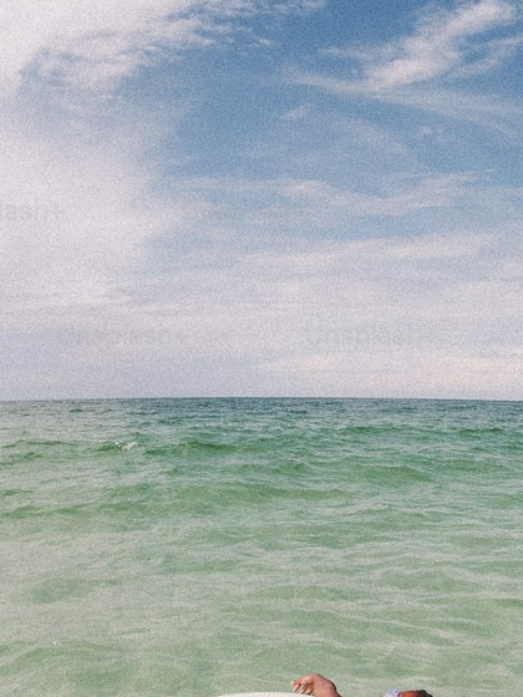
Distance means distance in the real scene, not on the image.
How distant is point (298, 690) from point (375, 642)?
289cm

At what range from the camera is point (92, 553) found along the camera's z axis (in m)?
11.6

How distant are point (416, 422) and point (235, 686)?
40733mm

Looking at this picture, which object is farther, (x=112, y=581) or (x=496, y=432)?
(x=496, y=432)

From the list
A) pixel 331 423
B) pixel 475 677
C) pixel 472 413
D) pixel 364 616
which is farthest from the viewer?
pixel 472 413

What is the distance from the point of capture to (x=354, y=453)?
24831 mm

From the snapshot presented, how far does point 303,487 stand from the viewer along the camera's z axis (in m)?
17.6

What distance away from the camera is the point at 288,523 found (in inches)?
539

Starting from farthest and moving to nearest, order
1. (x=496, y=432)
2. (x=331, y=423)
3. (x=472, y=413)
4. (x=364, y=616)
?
(x=472, y=413) → (x=331, y=423) → (x=496, y=432) → (x=364, y=616)

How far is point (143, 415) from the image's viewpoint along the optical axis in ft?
192

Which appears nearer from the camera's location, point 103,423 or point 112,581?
point 112,581

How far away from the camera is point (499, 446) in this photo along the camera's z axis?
28.8 meters

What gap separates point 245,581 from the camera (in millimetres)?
9987

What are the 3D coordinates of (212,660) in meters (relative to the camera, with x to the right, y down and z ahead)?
(-0.43, 2.76, 7.48)

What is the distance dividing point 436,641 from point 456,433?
93.9 feet

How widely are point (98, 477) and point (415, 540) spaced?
9.07 m

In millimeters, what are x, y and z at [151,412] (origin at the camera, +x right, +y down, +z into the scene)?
(-7935, 4887, 63962)

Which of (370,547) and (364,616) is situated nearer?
(364,616)

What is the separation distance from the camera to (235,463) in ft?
70.5

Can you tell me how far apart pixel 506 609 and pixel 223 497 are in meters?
7.83

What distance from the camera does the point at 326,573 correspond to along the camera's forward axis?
10459mm

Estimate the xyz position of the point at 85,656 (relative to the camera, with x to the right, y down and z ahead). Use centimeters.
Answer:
(-157, 275, 753)

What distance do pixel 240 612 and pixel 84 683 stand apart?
2.19 meters
